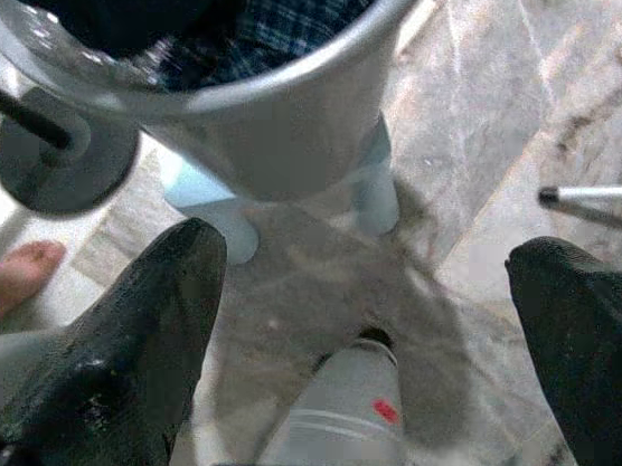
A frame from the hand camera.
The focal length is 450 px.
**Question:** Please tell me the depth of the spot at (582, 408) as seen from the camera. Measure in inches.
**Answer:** roughly 2.9 in

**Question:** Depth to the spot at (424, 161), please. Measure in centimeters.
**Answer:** roughly 82.6 cm

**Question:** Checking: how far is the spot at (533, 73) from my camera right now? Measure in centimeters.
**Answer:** roughly 84.2 cm

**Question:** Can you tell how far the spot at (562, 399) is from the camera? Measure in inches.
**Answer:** roughly 3.1 in

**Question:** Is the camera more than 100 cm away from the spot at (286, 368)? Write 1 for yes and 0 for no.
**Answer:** 0

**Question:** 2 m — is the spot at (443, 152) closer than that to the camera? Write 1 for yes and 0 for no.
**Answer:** 1

